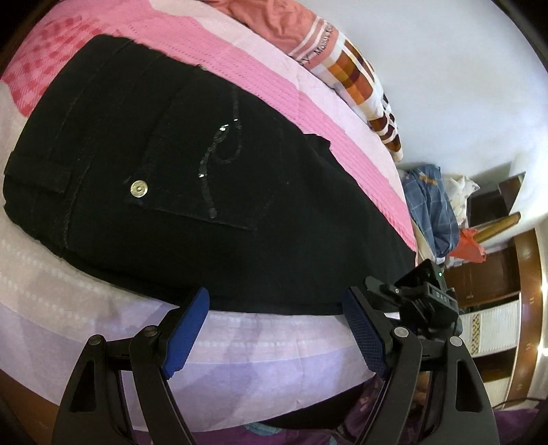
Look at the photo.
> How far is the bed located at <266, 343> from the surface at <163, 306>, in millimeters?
87 mm.
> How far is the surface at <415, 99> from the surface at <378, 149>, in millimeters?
325 mm.
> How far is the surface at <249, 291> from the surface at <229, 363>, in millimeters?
56 mm.
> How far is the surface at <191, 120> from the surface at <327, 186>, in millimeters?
178 mm.
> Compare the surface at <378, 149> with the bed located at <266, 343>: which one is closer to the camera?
The bed located at <266, 343>.
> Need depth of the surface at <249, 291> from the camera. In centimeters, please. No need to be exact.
15 cm.
